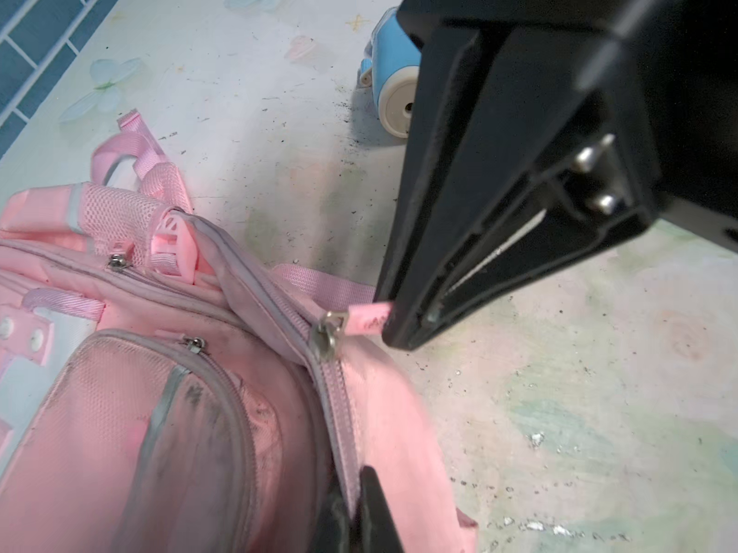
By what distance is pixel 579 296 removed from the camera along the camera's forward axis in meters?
0.203

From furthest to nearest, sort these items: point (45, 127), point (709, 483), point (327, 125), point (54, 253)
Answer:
point (45, 127) → point (327, 125) → point (54, 253) → point (709, 483)

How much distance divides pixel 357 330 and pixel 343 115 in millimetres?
259

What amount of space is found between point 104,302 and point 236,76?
26.8 cm

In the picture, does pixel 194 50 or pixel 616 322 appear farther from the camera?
pixel 194 50

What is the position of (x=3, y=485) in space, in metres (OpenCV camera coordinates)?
(-0.235, 0.125, 0.175)

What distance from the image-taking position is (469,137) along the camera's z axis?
67 mm

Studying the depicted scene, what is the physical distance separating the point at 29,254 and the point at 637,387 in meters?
0.399

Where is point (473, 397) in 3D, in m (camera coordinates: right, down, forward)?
(0.062, 0.069, 0.186)

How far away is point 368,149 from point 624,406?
0.802ft

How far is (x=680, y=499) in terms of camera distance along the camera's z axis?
0.155m

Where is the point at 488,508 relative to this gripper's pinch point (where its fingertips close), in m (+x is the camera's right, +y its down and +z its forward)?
(0.070, 0.059, 0.072)

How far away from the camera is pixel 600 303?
199 mm

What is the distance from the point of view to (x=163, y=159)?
0.300m

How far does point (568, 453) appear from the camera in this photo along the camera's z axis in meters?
0.168

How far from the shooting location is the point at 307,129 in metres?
0.299

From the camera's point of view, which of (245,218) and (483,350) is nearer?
(483,350)

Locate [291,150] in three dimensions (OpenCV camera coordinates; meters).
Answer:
(-0.073, -0.107, 0.291)

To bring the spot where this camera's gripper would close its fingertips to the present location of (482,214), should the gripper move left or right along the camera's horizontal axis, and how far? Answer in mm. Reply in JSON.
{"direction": "right", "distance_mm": 30}

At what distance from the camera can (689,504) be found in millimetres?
154

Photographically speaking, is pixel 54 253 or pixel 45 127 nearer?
pixel 54 253

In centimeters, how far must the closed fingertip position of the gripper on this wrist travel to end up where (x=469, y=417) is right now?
11.4

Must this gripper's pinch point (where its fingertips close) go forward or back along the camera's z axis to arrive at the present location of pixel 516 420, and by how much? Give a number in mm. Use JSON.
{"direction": "forward", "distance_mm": 88}

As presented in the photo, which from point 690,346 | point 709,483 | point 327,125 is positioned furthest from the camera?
point 327,125

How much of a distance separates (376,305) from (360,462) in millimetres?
41

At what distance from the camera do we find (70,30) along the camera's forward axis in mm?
440

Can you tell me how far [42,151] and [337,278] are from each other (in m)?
0.403
